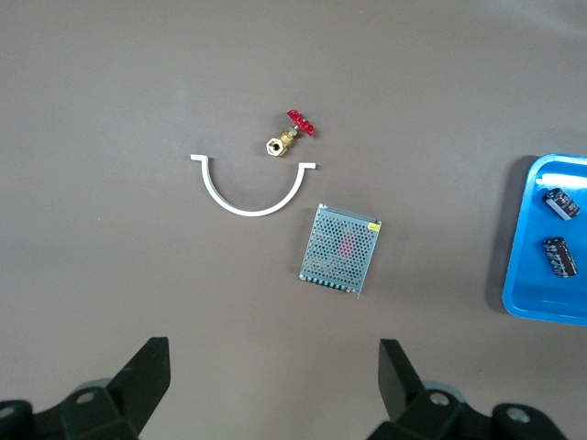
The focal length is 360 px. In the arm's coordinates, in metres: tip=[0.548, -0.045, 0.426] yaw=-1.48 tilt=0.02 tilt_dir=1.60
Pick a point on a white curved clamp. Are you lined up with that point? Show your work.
White curved clamp: at (304, 165)
Where the gripper would land: (296, 238)
Gap right in the picture ≈ 0.015 m
Gap up in the picture ≈ 0.119 m
Picture right, in the arm's axes = (cos(yaw), sin(yaw)) = (cos(-1.48), sin(-1.48)) = (0.091, -0.996)
Picture up, in the arm's axes = (-sin(yaw), cos(yaw)) = (0.996, 0.091)
Move = gap right × picture right + gap up × picture up = 0.015 × (0.091, -0.996) + 0.119 × (0.996, 0.091) = (0.120, -0.004) m
Goal = tip + move = (0.548, -0.045) + (0.120, -0.004) = (0.668, -0.049) m
Distance to move = √(0.120² + (-0.004)²) = 0.120 m
Lined up (within 0.02 m)? 0.120 ≥ 0.02, so no
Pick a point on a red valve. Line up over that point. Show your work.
Red valve: at (296, 116)
Where the gripper would land: (296, 238)
Gap right in the picture ≈ 0.003 m
Gap up in the picture ≈ 0.189 m
Picture right, in the arm's axes = (cos(yaw), sin(yaw)) = (cos(-1.48), sin(-1.48)) = (0.091, -0.996)
Picture up, in the arm's axes = (-sin(yaw), cos(yaw)) = (0.996, 0.091)
Move = gap right × picture right + gap up × picture up = 0.003 × (0.091, -0.996) + 0.189 × (0.996, 0.091) = (0.189, 0.014) m
Goal = tip + move = (0.548, -0.045) + (0.189, 0.014) = (0.737, -0.031) m
Distance to move = √(0.189² + 0.014²) = 0.190 m
Lined up to begin with (within 0.02 m)? 0.190 ≥ 0.02, so no
